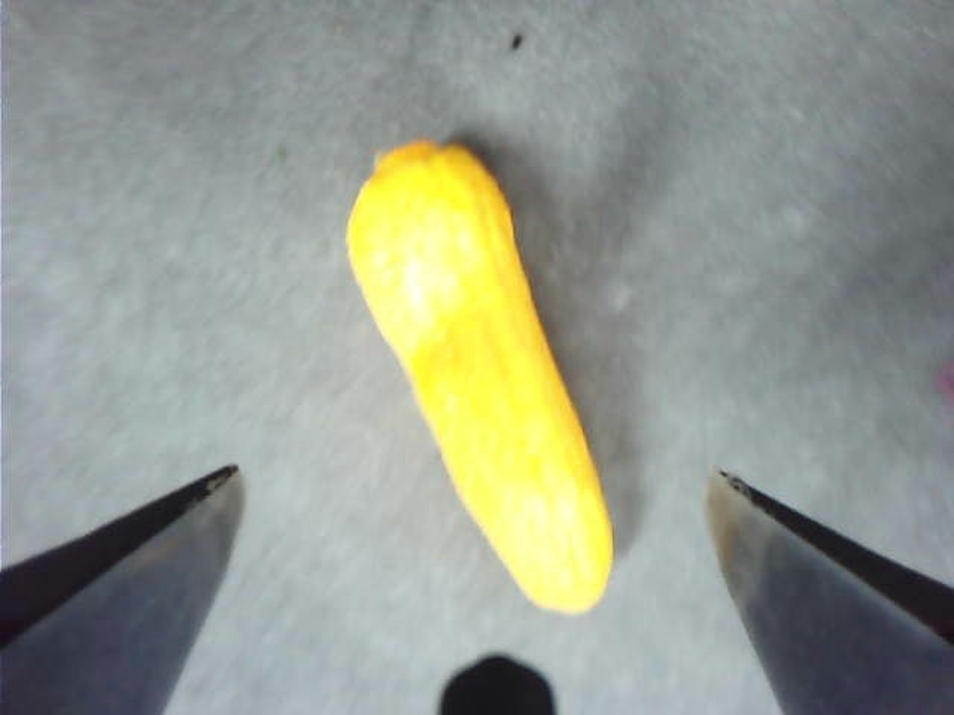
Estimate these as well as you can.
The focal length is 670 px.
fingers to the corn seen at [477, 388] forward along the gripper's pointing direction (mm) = 43
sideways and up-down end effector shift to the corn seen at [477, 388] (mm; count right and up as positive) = [-3, +2]
